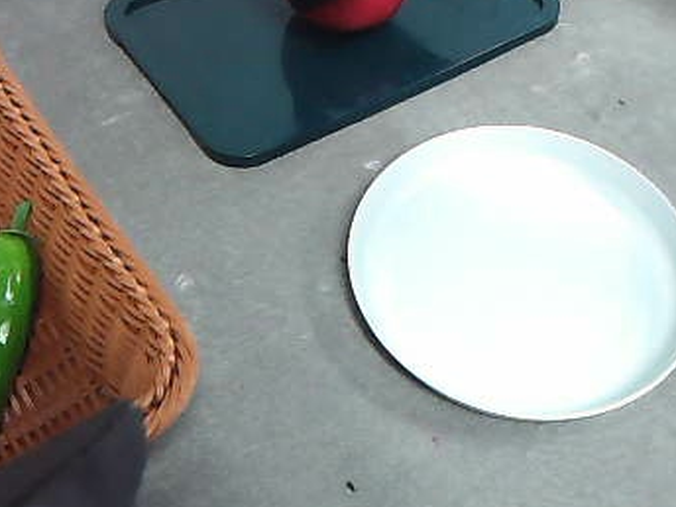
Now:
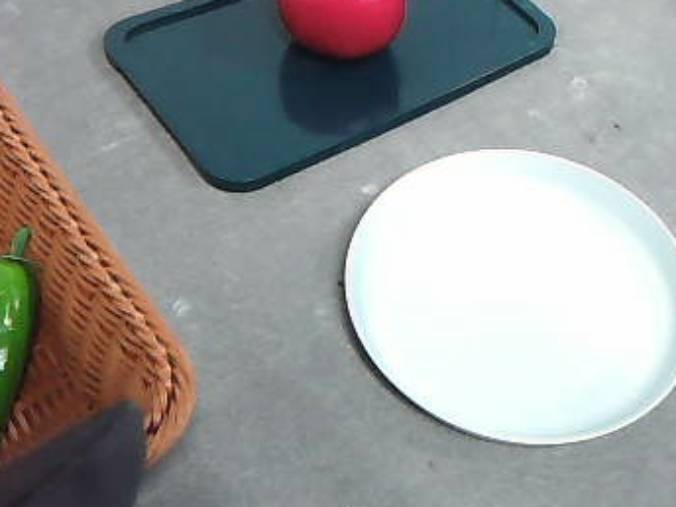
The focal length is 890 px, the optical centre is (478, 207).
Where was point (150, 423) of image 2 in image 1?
[153, 397]
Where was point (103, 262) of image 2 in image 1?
[104, 236]
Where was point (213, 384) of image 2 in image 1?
[216, 358]
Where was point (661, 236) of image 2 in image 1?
[665, 213]
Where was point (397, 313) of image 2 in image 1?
[400, 289]
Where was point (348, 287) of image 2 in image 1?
[351, 263]
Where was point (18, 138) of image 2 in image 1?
[18, 111]
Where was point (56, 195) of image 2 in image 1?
[56, 169]
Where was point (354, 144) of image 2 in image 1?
[357, 119]
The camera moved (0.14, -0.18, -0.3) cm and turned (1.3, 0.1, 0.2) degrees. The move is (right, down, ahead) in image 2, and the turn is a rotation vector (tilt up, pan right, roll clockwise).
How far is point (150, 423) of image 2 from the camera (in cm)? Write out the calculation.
Match in image 1: (153, 397)
Lens distortion: small
Without the rotation = (153, 397) rotated by (-1.3, -0.1, -0.2) degrees = (150, 419)
Parallax in y = 419 - 423 = -4 px, too small to triangulate
Depth by eye ≈ 34.5 cm
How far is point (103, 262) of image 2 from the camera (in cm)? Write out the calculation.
Match in image 1: (104, 236)
Lens distortion: small
Without the rotation = (104, 236) rotated by (-1.3, -0.1, -0.2) degrees = (102, 258)
Parallax in y = 258 - 262 = -4 px, too small to triangulate
Depth by eye ≈ 39.0 cm
